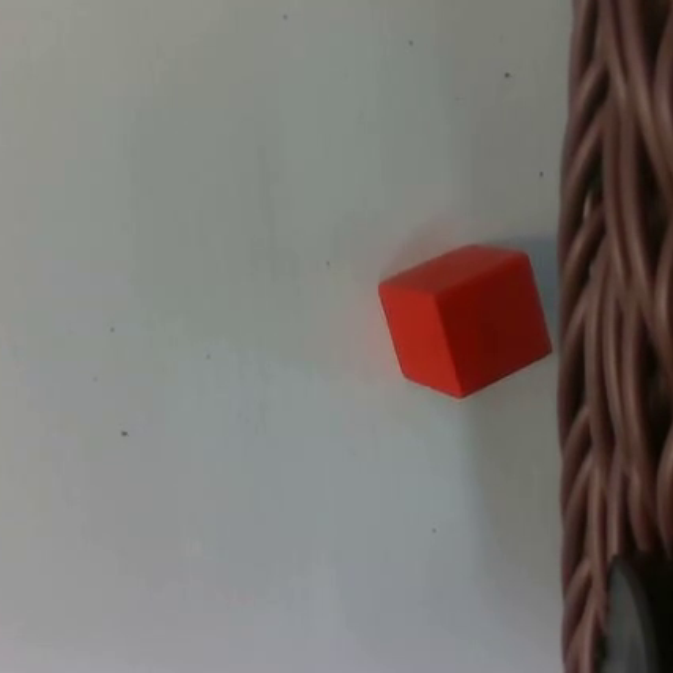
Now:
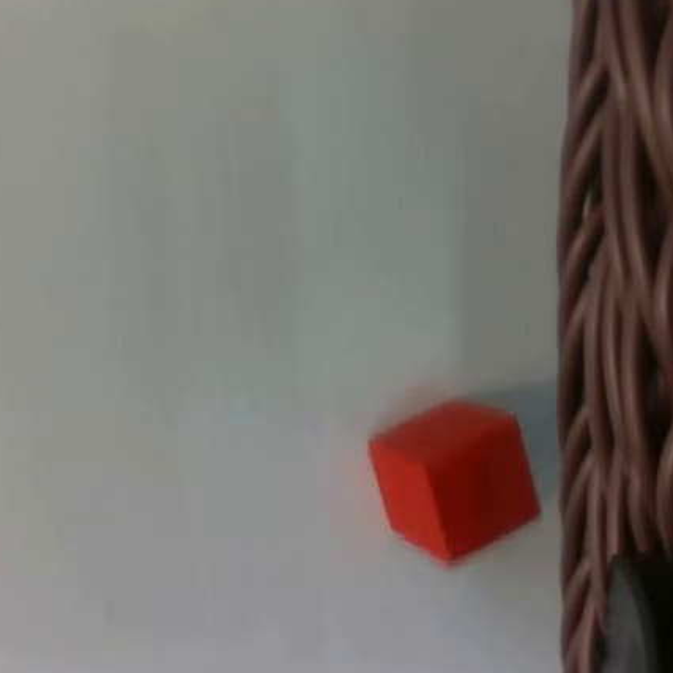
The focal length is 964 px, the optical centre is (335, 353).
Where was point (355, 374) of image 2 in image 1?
[363, 219]
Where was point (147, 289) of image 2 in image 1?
[150, 124]
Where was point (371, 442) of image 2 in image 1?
[380, 286]
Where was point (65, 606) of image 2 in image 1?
[81, 442]
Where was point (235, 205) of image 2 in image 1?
[237, 39]
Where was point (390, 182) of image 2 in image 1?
[394, 19]
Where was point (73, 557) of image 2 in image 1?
[87, 394]
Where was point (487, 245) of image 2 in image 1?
[496, 88]
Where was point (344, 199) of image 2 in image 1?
[348, 36]
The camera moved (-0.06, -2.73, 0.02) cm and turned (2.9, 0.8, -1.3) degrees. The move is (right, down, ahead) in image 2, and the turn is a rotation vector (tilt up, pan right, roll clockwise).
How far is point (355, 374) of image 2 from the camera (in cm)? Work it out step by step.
Match in image 1: (363, 219)
Lens distortion: small
Corrected for the turn = (363, 219) rotated by (-2.9, -0.8, 1.3) degrees = (352, 269)
Disparity in y = 269 − 374 = -105 px
Pixels from centre = 269 − 353 = -84 px
Depth = (focal length × move down − pixels from centre × move ahead) / disparity = (964 × (-2.73) − (-84) × 0.02) / (-105) = (-2631.72 − (-1.68)) / (-105) = -2630.04 / (-105) = 25.0 cm
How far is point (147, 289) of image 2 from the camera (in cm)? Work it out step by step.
Match in image 1: (150, 124)
Lens distortion: small
Corrected for the turn = (150, 124) rotated by (-2.9, -0.8, 1.3) degrees = (143, 170)
Disparity in y = 170 − 289 = -119 px
Pixels from centre = 170 − 353 = -183 px
Depth = (focal length × move down − pixels from centre × move ahead) / disparity = (964 × (-2.73) − (-183) × 0.02) / (-119) = (-2631.72 − (-3.66)) / (-119) = -2628.06 / (-119) = 22.1 cm
